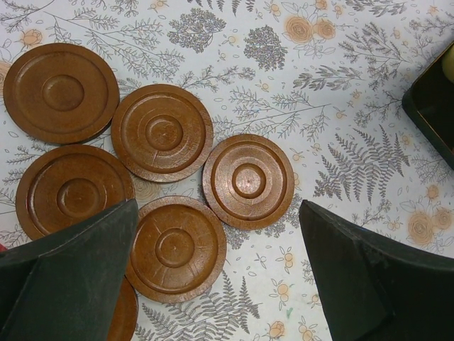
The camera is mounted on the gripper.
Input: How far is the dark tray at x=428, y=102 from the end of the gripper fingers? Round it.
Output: 41 centimeters
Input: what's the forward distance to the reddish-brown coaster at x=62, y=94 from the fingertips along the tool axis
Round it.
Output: 16 centimeters
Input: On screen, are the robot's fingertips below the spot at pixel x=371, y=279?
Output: no
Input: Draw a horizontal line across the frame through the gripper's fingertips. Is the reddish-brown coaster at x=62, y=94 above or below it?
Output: above
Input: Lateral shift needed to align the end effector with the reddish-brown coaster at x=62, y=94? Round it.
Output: left by 17 centimeters
